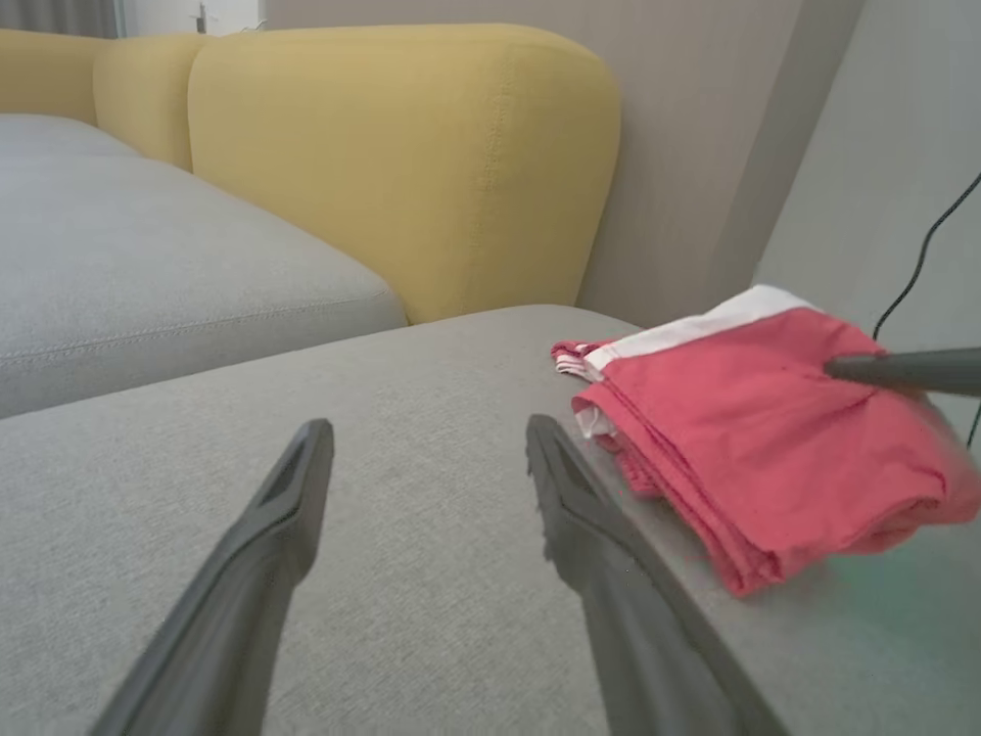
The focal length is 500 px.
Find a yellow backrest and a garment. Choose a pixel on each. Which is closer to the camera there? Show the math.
Yellow backrest: pixel (414, 136), depth ≈ 69.6 cm
Garment: pixel (805, 463), depth ≈ 24.7 cm
Compare the depths: 24.7 < 69.6
Closer: garment
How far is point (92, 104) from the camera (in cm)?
215.9
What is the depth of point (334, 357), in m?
0.420
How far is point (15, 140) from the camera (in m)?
1.373
